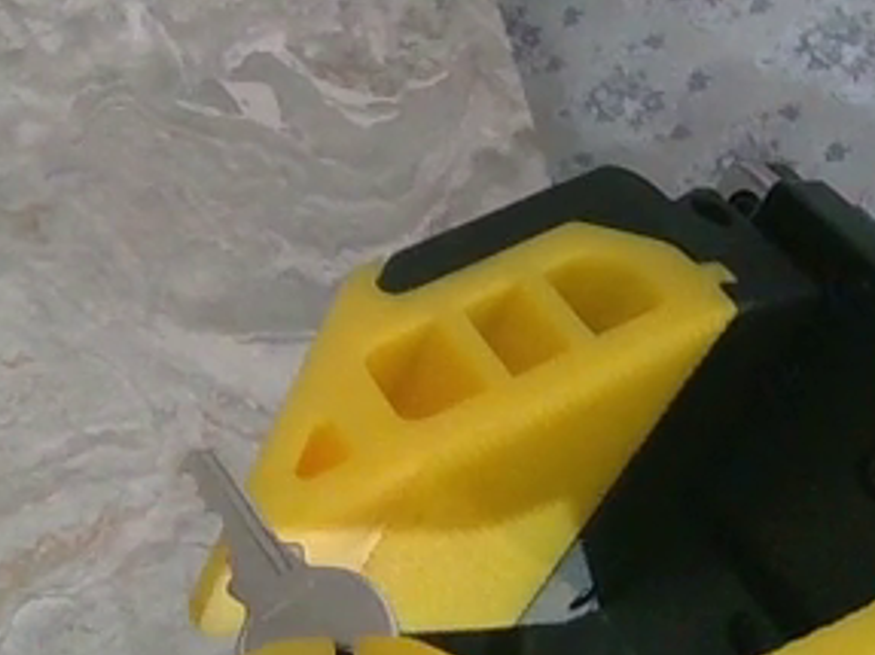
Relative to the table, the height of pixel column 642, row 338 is 287 mm.
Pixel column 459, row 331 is 273 mm above the table.
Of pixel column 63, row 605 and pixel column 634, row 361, pixel column 63, row 605 is lower.
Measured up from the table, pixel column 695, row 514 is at 274 mm.
